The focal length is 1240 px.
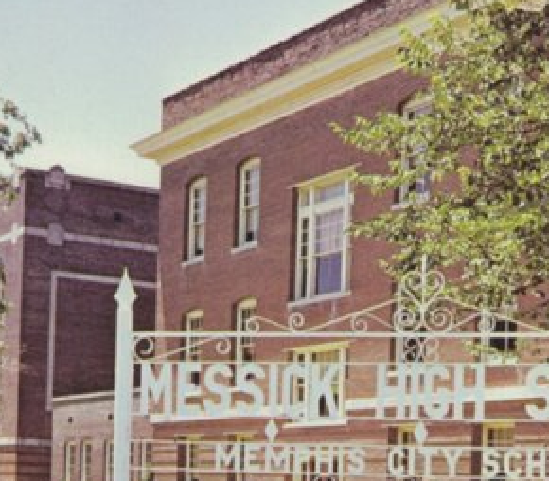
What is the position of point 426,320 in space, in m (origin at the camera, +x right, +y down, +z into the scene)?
(1.11, 0.59, 9.04)

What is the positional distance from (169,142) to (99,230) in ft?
20.3

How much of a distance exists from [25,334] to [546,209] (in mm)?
27245

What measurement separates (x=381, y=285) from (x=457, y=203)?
14.0 metres

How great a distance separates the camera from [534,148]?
9676mm

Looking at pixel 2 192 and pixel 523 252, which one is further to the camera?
pixel 2 192

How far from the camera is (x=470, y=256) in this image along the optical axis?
1070cm

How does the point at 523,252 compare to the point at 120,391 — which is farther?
the point at 523,252

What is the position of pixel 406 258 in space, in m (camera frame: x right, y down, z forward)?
(1.23, 0.17, 11.60)

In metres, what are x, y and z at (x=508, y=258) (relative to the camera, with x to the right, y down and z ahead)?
(1.92, 0.15, 10.22)

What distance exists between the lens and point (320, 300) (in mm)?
26247

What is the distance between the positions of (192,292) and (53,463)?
711 cm

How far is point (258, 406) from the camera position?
823 cm

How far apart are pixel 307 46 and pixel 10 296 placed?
12.2m

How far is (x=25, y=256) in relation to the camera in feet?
114

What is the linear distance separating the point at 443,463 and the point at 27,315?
17343 millimetres

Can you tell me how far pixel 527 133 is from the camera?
10.2m

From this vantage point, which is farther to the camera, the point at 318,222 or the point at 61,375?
the point at 61,375

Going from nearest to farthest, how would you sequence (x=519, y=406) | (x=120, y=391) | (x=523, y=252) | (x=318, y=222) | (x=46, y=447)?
(x=120, y=391), (x=523, y=252), (x=519, y=406), (x=318, y=222), (x=46, y=447)

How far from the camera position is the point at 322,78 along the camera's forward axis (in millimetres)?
26388

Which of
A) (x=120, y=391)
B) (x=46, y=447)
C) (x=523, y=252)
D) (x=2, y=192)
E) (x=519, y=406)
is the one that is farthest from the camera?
(x=46, y=447)

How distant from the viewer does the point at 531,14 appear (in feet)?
33.0

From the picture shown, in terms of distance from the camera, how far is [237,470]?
8367mm
